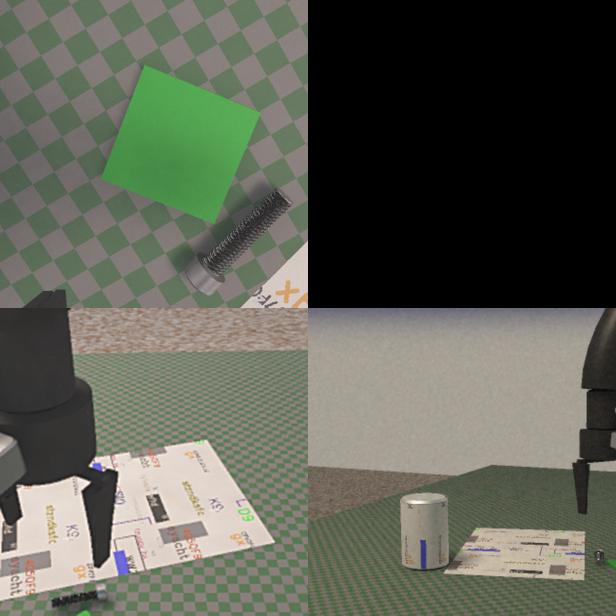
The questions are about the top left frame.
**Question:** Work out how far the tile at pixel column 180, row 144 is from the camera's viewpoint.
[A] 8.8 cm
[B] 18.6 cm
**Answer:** B

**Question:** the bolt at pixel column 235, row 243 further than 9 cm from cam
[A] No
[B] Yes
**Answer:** B

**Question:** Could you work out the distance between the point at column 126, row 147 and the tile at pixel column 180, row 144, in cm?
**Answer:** 2.2 cm

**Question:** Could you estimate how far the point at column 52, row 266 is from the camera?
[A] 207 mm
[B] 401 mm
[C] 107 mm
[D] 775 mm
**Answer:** A

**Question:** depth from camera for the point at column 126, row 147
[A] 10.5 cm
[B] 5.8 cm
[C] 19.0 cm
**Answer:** C

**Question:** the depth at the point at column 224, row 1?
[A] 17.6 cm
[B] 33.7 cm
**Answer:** A

